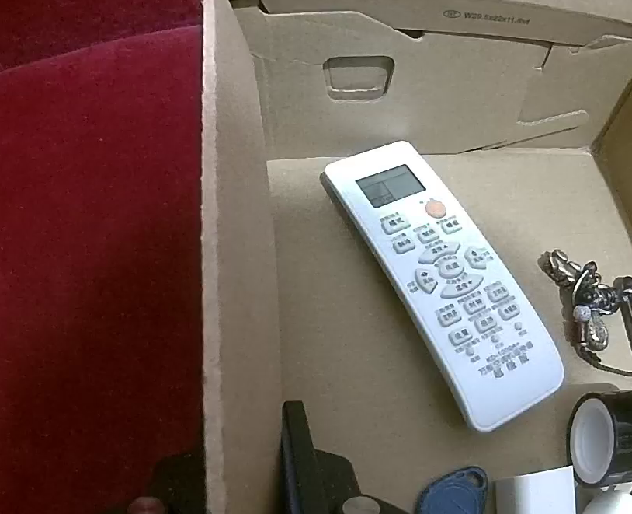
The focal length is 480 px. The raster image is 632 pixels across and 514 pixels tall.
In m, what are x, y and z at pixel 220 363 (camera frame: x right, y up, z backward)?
(-0.015, -0.017, -0.076)

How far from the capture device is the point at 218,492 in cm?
6.6

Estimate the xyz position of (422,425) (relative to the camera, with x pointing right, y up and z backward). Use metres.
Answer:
(0.043, -0.064, -0.175)

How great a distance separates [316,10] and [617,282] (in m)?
0.18

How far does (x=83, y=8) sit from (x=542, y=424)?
0.38 m

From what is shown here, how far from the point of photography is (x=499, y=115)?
0.22 metres

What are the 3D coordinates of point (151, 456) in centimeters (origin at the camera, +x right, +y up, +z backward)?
(-6.1, -7.5, -16.1)

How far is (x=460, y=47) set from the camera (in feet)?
0.60

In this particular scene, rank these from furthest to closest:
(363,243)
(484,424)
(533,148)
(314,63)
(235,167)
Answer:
(533,148)
(363,243)
(314,63)
(484,424)
(235,167)

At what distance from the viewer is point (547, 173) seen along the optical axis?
0.24 m

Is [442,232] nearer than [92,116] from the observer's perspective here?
Yes

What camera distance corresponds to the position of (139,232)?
0.21 m

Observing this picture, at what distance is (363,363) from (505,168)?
13.1cm

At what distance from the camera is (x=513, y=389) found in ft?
0.52

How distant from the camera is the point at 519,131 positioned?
9.03 inches

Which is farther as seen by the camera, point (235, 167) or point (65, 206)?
point (65, 206)

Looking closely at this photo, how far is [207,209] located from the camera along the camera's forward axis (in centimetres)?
8.9

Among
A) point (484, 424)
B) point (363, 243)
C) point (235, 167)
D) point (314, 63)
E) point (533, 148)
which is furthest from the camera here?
point (533, 148)

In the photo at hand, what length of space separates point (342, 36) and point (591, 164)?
16.8 centimetres

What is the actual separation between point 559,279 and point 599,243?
0.04 m

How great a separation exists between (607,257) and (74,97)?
1.075 ft

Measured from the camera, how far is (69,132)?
254 mm

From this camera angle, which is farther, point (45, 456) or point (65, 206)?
point (65, 206)
